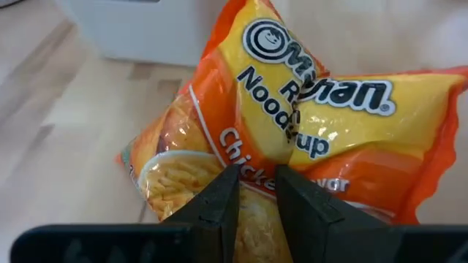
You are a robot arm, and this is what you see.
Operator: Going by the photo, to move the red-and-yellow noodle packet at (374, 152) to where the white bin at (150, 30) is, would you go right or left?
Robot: Left
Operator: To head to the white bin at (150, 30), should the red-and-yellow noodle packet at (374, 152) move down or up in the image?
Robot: Up
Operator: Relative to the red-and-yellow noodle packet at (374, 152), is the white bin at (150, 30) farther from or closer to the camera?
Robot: Farther
